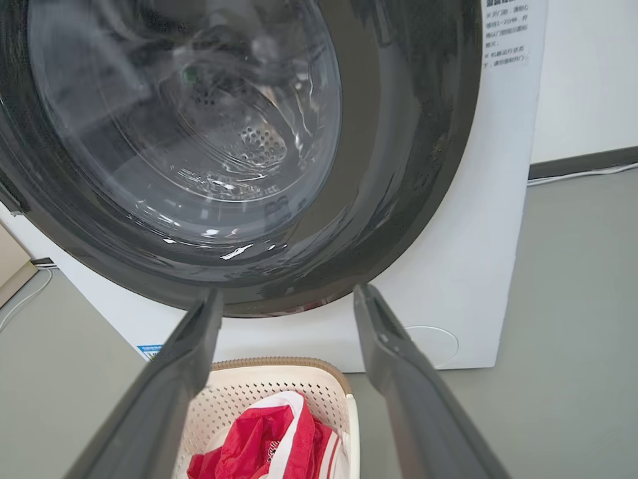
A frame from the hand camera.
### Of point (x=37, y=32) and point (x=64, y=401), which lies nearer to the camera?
Point (x=37, y=32).

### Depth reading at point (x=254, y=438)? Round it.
43cm.

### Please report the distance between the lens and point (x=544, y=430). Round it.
45cm.

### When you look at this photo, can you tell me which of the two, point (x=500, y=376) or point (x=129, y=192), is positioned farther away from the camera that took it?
Point (x=500, y=376).

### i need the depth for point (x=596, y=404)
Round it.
46cm.

